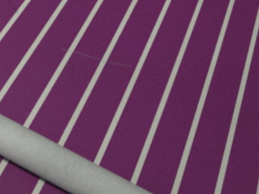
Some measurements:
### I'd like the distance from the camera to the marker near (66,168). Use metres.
0.131

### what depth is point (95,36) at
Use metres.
0.177

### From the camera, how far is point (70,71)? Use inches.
6.5

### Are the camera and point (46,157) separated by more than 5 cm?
yes

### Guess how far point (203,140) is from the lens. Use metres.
0.158

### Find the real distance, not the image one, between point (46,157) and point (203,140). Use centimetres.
6.1

